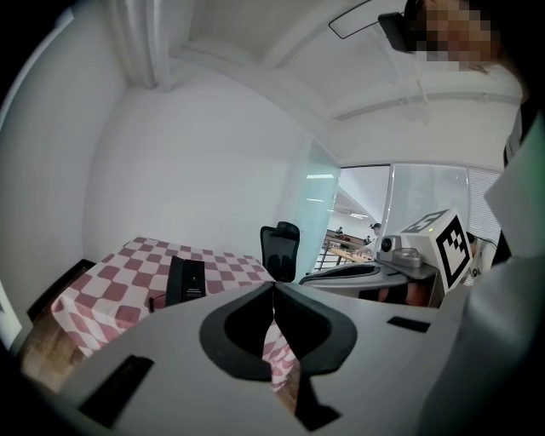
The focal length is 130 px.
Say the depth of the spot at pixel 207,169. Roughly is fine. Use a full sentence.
From the lens, the spot at pixel 207,169 is about 1.2 m away.
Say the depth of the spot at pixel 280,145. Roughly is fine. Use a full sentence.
From the lens, the spot at pixel 280,145 is about 1.5 m away.
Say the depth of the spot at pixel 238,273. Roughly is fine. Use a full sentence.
From the lens, the spot at pixel 238,273 is about 0.6 m away.
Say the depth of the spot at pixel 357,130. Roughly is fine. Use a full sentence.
From the lens, the spot at pixel 357,130 is about 1.9 m away.
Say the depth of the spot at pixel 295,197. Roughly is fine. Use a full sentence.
From the lens, the spot at pixel 295,197 is about 1.8 m away.
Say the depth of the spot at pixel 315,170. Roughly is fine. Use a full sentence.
From the lens, the spot at pixel 315,170 is about 1.9 m away.
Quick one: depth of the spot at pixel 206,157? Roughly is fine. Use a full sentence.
The distance from the camera to the spot at pixel 206,157 is 1.1 m.
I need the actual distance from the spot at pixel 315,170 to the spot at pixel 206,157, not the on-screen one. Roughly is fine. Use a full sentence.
The distance from the spot at pixel 315,170 to the spot at pixel 206,157 is 1.5 m.
